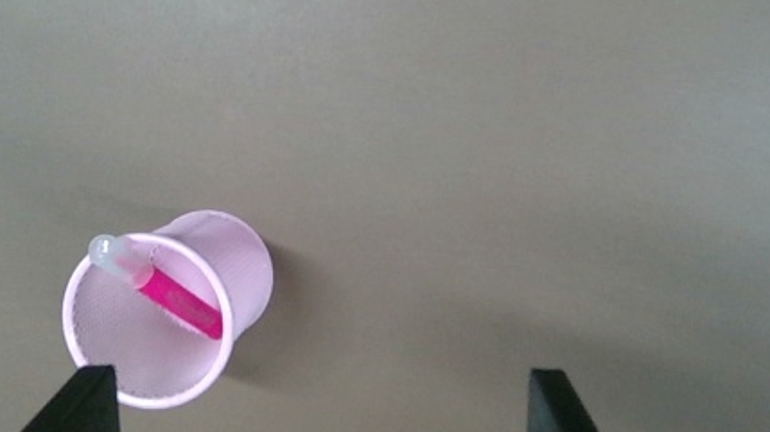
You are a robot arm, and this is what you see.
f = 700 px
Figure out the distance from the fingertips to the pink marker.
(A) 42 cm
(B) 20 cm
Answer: (B) 20 cm
